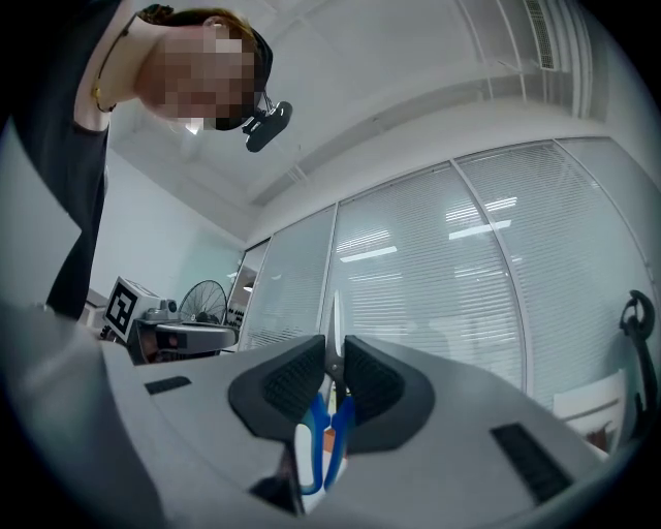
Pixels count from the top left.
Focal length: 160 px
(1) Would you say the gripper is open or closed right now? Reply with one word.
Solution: Closed
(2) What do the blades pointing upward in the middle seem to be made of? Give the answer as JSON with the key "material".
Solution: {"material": "metal"}
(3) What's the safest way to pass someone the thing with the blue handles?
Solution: Hold it by its closed blades and offer the blue handles first.
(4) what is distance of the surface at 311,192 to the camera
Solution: about 191.7 cm
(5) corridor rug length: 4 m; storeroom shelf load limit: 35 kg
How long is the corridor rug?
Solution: The corridor rug is 4 m long.
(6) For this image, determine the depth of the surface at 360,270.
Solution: about 102.4 cm
